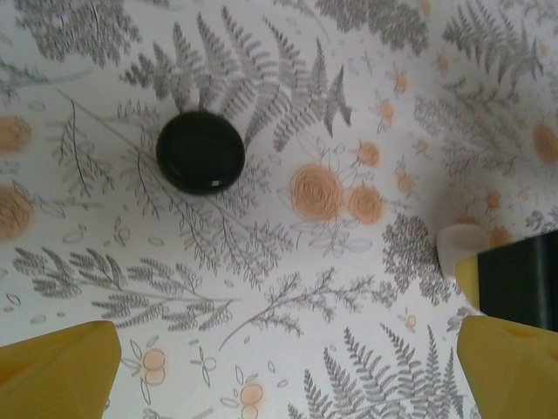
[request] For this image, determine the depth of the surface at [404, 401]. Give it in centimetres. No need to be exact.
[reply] 23
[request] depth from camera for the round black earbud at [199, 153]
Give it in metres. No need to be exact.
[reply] 0.18
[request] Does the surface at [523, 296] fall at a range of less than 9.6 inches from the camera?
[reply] Yep.
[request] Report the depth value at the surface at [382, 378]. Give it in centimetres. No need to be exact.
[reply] 23
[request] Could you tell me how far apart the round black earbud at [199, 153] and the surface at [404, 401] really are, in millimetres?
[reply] 212
